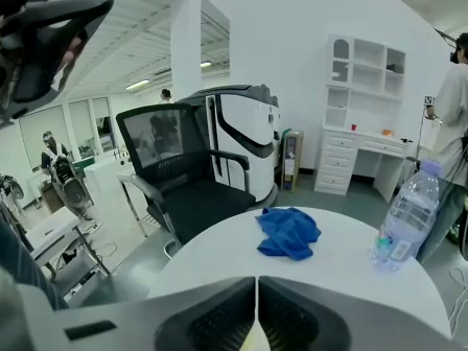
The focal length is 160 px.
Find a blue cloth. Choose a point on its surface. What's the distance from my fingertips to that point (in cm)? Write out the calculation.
Where the fingertips would meet: pixel (247, 272), depth ~ 10.7 cm
Blue cloth: pixel (290, 229), depth ~ 27.2 cm
Forward = object depth - fingertip depth = 27.2 - 10.7 = 16.5 cm
Right of the fingertips ~ 6.7 cm
Down from the fingertips ~ 0.2 cm
Total distance = sqrt(forward**2 + right**2 + down**2) = sqrt(16.5**2 + 6.7**2 + 0.2**2) = 17.8 cm
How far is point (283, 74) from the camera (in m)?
1.74
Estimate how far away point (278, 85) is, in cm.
182.4
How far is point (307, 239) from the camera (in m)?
0.27
